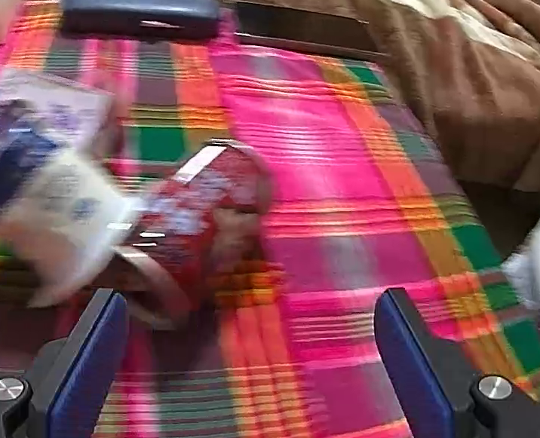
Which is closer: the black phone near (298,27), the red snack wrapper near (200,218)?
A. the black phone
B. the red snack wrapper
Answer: B
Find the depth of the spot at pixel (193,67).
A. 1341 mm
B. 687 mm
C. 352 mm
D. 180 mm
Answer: C
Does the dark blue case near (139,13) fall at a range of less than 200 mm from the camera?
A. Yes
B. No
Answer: B
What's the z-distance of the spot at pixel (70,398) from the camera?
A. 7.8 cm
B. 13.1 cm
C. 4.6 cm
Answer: A
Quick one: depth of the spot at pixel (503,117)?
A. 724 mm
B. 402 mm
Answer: A
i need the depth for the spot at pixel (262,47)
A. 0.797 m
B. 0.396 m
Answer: B
